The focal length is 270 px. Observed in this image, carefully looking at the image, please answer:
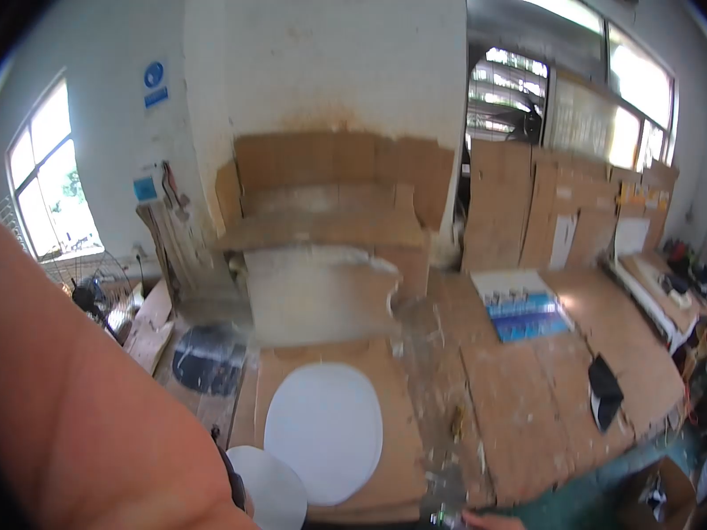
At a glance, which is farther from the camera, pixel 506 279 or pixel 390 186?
pixel 506 279

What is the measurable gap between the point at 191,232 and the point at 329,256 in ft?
1.989

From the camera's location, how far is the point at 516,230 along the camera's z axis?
4.107 feet

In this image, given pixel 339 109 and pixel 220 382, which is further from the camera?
pixel 339 109

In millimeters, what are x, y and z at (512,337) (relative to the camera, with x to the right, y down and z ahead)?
(687, 312, 1001)

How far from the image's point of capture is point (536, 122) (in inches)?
45.62

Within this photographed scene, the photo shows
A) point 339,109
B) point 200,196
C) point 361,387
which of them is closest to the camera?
point 361,387

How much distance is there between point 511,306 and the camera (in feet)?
3.785

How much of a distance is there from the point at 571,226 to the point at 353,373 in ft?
4.861

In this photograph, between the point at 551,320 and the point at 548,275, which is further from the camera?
the point at 548,275

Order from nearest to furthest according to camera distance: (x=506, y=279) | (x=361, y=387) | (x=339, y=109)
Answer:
(x=361, y=387) < (x=339, y=109) < (x=506, y=279)

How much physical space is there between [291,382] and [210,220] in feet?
2.292

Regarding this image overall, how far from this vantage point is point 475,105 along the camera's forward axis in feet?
3.696

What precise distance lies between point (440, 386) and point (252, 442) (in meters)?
0.675

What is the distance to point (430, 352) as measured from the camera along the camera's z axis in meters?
0.984

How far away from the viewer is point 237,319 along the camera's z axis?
3.573 feet

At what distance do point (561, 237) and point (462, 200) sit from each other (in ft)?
2.284

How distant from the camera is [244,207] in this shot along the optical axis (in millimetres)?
1231

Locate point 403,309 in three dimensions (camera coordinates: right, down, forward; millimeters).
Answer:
(214, 194, 1147)

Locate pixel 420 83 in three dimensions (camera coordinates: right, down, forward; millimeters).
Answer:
(276, -786, 947)

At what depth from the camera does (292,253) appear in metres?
0.984

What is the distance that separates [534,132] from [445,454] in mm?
1699

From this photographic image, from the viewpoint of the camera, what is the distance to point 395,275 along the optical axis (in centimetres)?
102.5
